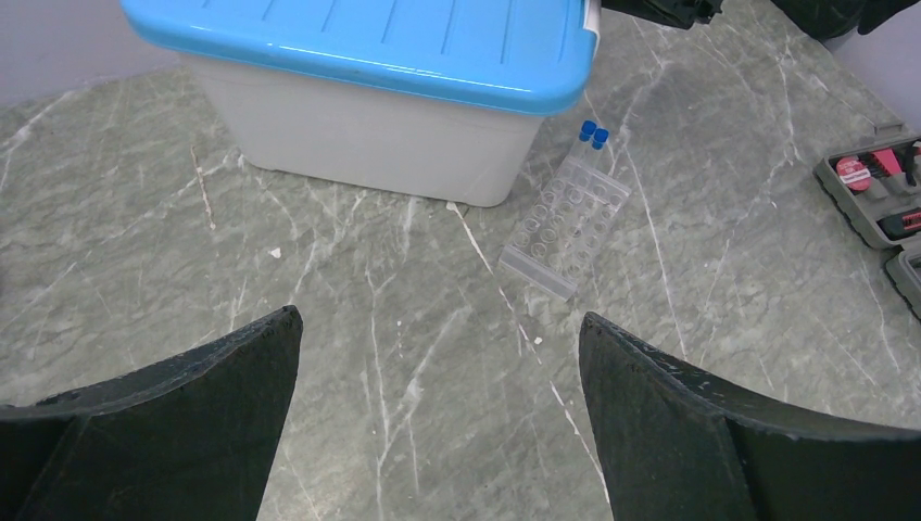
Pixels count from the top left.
**If every pixel's x were replaced by width minus x, which side would the small blue cap at [603, 132] land on, left or right?**
left

**With pixel rows counted downward from the top edge, which has the smaller row number, the lid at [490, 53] or the small blue cap at [603, 132]?**
the lid

